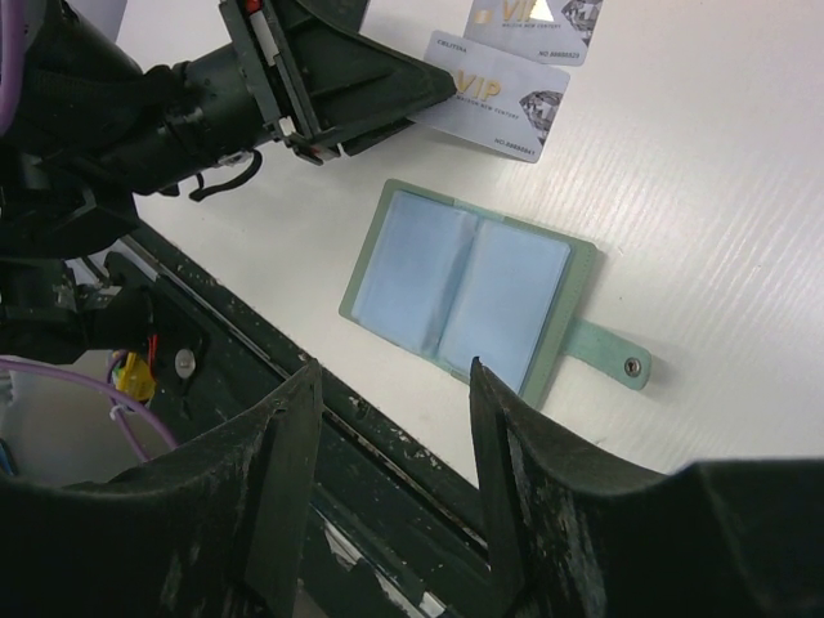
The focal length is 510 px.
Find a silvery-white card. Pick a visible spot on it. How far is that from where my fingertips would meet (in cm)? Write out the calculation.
Where the fingertips would meet: at (394, 378), depth ≈ 14.9 cm
Silvery-white card: at (505, 106), depth ≈ 31.2 cm
Ahead = object depth − fingertip depth = 31.2 − 14.9 = 16.3 cm
Right of the fingertips ≈ 6.2 cm
Down from the fingertips ≈ -14.7 cm
Distance = √(ahead² + right² + down²) = √(16.3² + 6.2² + (-14.7)²) = 22.8 cm
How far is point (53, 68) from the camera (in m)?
0.223
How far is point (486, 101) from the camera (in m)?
0.319
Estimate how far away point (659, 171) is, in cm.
26.3
